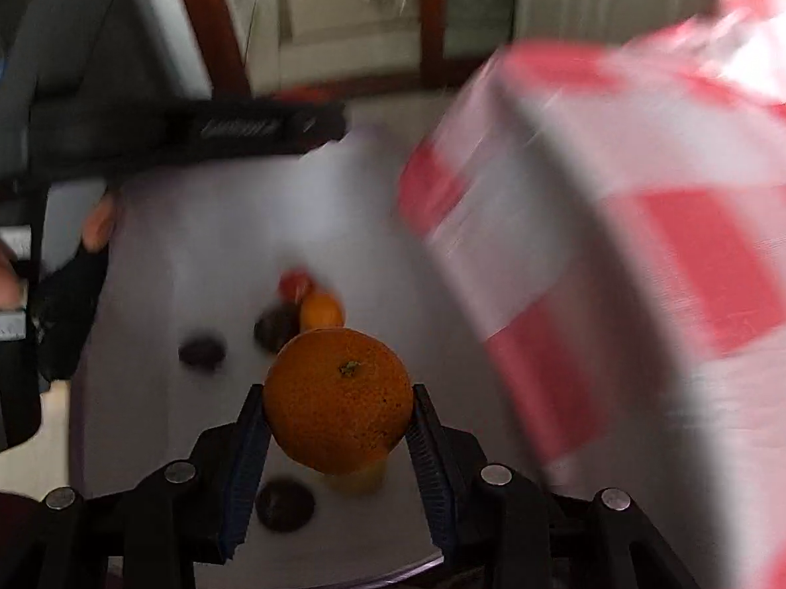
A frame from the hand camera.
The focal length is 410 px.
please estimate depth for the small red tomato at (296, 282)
338 millimetres
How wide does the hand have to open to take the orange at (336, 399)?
40 millimetres
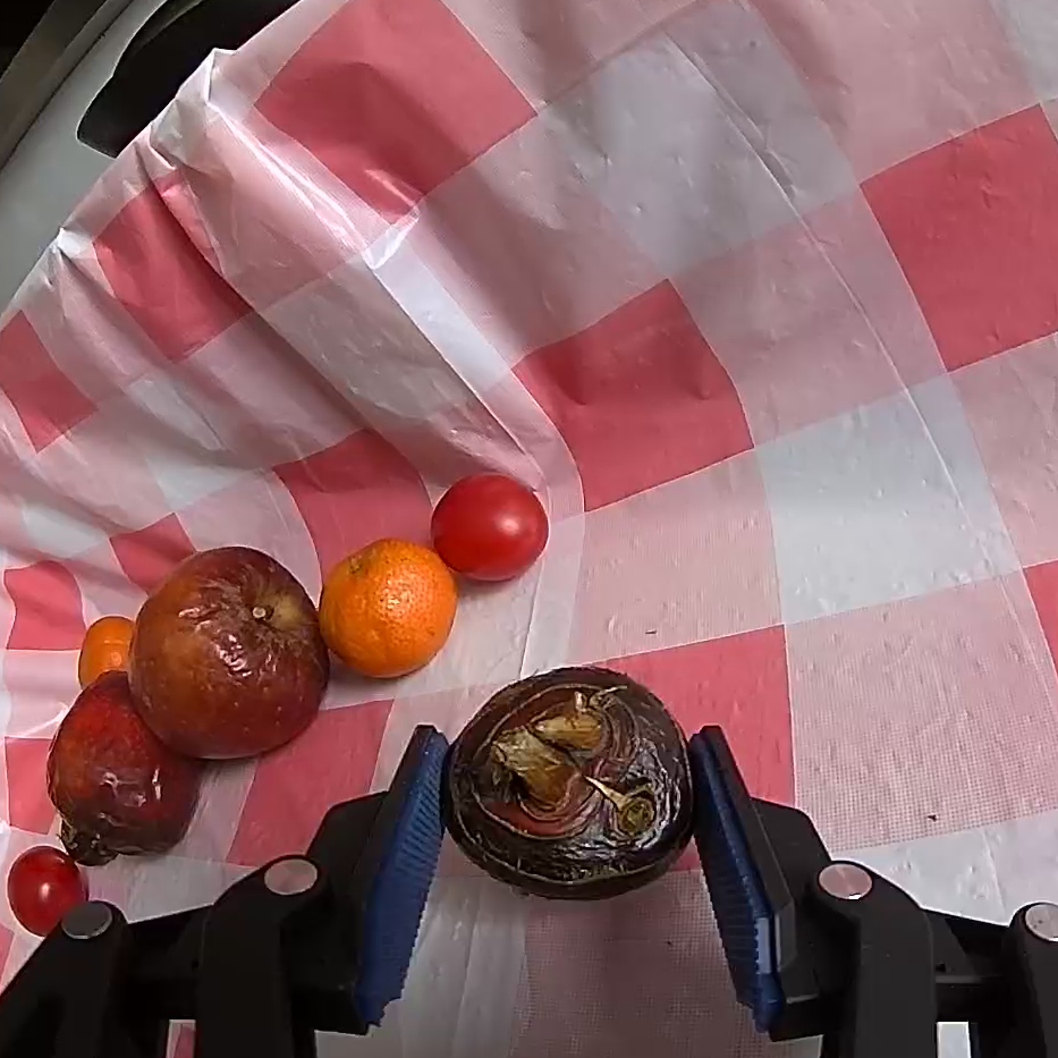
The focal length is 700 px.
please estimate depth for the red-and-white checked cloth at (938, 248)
142 millimetres
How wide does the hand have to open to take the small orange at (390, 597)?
39 millimetres
